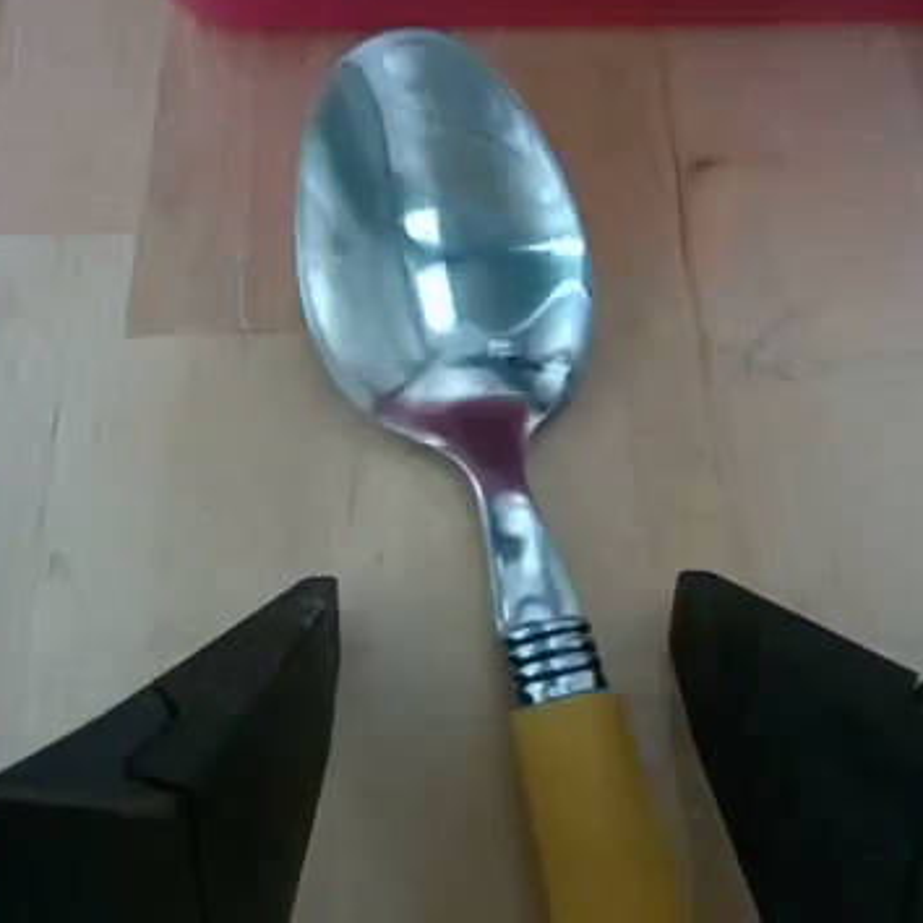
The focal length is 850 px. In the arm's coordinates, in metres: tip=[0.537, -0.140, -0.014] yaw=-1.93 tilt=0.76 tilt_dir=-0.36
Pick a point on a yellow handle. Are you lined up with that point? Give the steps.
Yellow handle: at (582, 799)
Spot straight below the gripper: (510, 608)
Gap right in the image ≈ 0.007 m
Gap up in the image ≈ -0.024 m
Image right, in the arm's axes = (cos(yaw), sin(yaw)) = (cos(-1.93), sin(-1.93)) = (-0.352, -0.936)
Image up, in the arm's axes = (-sin(yaw), cos(yaw)) = (0.936, -0.352)
Move = gap right × image right + gap up × image up = 0.007 × (-0.352, -0.936) + (-0.024) × (0.936, -0.352) = (-0.025, 0.002) m
Target = tip + move = (0.537, -0.140) + (-0.025, 0.002) = (0.512, -0.138) m
Length of the move = √((-0.025)² + 0.002²) = 0.025 m
Lined up (within 0.02 m)? 0.025 ≥ 0.02, so no
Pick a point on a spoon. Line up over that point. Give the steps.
Spoon: at (447, 233)
Spot straight below the gripper: (510, 608)
Gap right in the image ≈ -0.008 m
Gap up in the image ≈ 0.046 m
Image right, in the arm's axes = (cos(yaw), sin(yaw)) = (cos(-1.93), sin(-1.93)) = (-0.352, -0.936)
Image up, in the arm's axes = (-sin(yaw), cos(yaw)) = (0.936, -0.352)
Move = gap right × image right + gap up × image up = -0.008 × (-0.352, -0.936) + 0.046 × (0.936, -0.352) = (0.046, -0.009) m
Target = tip + move = (0.537, -0.140) + (0.046, -0.009) = (0.583, -0.149) m
Length of the move = √(0.046² + (-0.009)²) = 0.047 m
Lined up before the move (within 0.02 m)? 0.047 ≥ 0.02, so no
